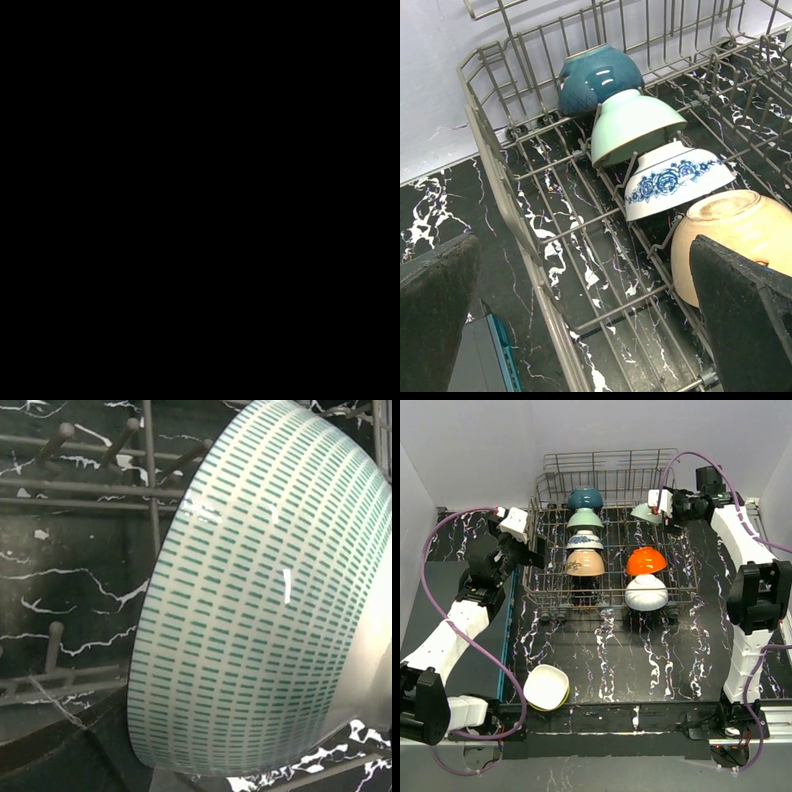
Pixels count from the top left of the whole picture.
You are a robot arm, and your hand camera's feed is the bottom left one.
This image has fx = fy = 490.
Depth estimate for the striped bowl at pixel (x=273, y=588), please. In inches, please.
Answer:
4.0 inches
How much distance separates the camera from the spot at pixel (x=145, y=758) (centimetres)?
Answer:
12.1 centimetres
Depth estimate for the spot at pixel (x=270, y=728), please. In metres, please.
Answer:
0.111 metres
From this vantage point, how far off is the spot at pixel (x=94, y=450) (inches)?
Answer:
11.9 inches
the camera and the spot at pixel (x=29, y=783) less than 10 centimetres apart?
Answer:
yes
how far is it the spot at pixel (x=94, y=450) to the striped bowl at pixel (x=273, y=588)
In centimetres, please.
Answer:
22.6 centimetres
